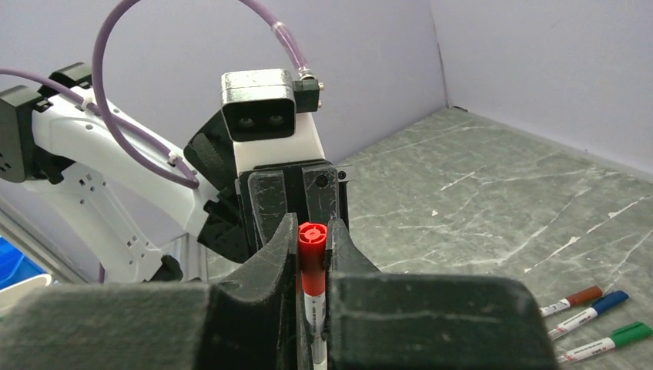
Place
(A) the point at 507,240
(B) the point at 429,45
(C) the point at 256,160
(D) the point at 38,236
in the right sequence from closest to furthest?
(C) the point at 256,160
(A) the point at 507,240
(D) the point at 38,236
(B) the point at 429,45

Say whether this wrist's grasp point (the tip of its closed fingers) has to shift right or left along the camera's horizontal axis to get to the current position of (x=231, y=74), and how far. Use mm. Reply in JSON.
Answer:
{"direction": "left", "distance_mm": 53}

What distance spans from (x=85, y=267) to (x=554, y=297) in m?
0.916

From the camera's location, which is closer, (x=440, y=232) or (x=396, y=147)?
(x=440, y=232)

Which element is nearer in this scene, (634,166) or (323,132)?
(634,166)

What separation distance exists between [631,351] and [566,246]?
147 mm

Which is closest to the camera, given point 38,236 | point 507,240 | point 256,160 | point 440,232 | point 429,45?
point 256,160

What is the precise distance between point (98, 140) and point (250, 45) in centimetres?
46.0

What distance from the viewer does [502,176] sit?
24.33 inches

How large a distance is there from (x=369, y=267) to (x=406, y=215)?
550mm

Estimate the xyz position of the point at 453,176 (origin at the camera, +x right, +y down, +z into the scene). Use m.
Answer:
(0.241, -0.015, 0.667)

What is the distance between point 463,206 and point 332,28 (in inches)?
18.71

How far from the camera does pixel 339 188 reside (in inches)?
8.79

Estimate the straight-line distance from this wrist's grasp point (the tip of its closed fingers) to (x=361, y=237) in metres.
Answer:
0.476

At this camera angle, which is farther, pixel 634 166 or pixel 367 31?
pixel 367 31

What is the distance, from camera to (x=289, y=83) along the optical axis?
0.195m

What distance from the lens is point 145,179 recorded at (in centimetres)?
32.6

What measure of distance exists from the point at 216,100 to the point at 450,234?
1.775 ft

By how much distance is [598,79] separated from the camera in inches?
20.63

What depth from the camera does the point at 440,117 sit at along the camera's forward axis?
87.9 cm

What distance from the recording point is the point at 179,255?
76.2 cm

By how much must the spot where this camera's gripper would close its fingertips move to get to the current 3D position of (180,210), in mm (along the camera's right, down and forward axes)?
(-145, 8, 182)

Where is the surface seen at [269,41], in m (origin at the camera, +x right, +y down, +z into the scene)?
(-0.133, -0.301, 0.705)

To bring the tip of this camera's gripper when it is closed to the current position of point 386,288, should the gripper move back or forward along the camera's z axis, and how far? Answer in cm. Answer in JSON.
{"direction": "back", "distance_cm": 11.5}

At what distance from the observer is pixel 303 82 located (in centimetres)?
20.5

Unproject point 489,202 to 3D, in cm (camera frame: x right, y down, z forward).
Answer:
(27.2, 3.3, 57.6)

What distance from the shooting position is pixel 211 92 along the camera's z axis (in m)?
0.706
